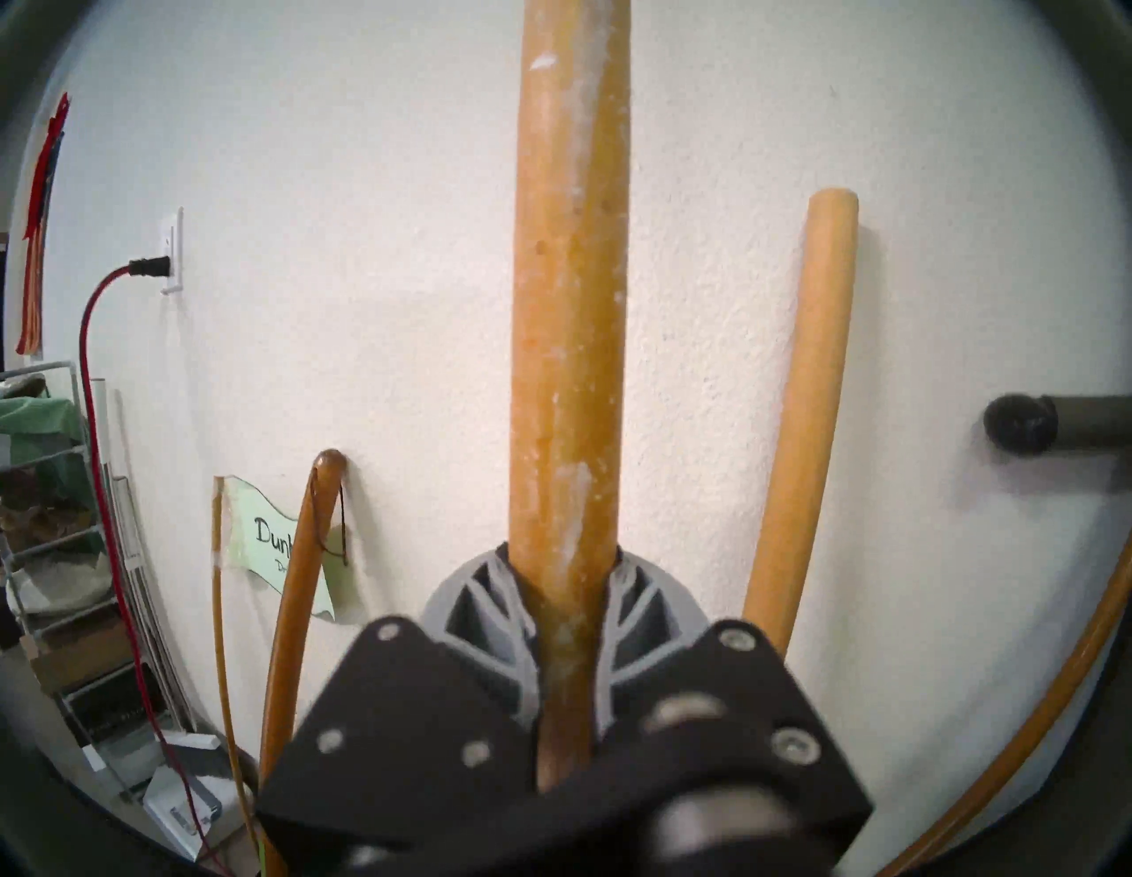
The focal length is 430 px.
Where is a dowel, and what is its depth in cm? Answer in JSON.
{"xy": [809, 398], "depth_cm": 23.0}
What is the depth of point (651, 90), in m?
0.272
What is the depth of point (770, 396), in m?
0.284
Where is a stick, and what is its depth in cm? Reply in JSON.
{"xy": [571, 304], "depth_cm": 8.4}
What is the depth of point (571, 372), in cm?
8.4
